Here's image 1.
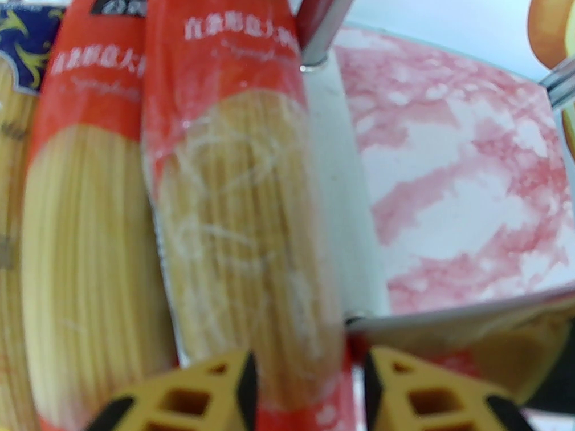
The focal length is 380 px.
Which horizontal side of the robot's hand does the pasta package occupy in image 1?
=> Left
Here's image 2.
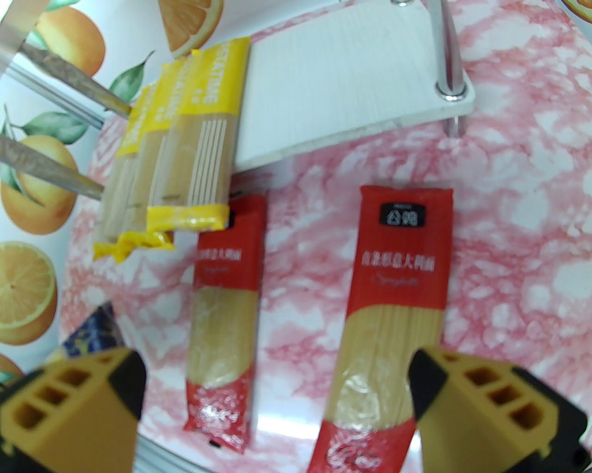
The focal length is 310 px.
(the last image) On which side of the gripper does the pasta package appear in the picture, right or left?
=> Right
